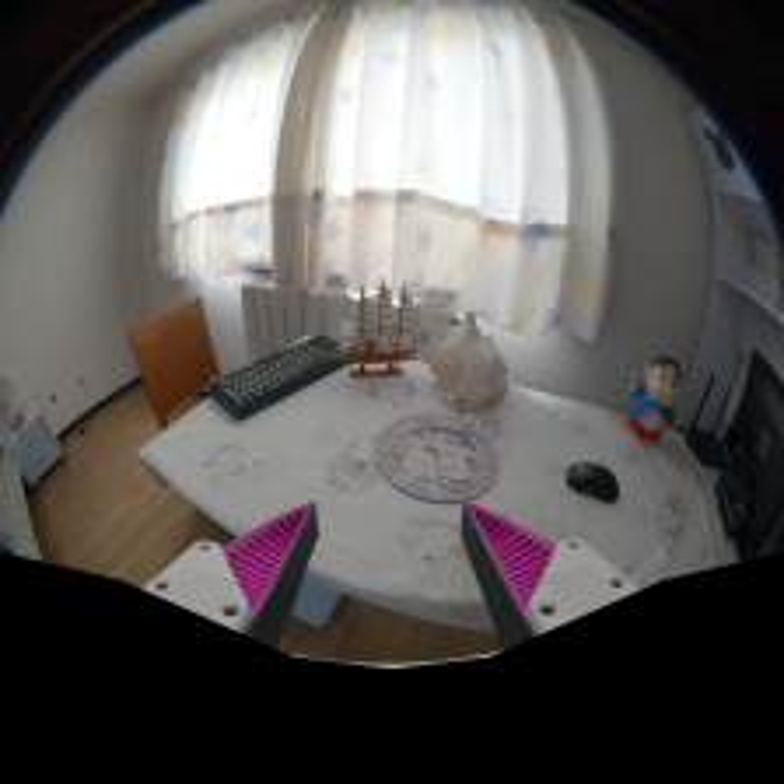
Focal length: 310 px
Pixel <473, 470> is 0 centimeters above the table.
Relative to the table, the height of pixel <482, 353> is 12 centimeters.
